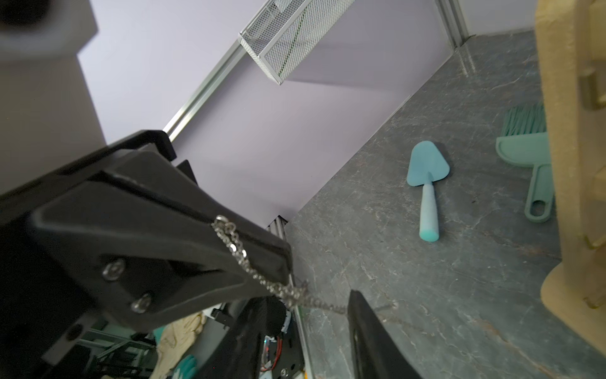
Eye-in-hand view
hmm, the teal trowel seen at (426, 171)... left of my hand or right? right
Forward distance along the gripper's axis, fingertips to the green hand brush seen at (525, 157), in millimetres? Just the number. 225
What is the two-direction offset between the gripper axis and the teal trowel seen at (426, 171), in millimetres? right by 226, down by 70
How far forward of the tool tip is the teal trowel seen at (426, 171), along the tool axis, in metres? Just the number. 0.306
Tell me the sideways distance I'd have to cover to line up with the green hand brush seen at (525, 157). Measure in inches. right by 12.3
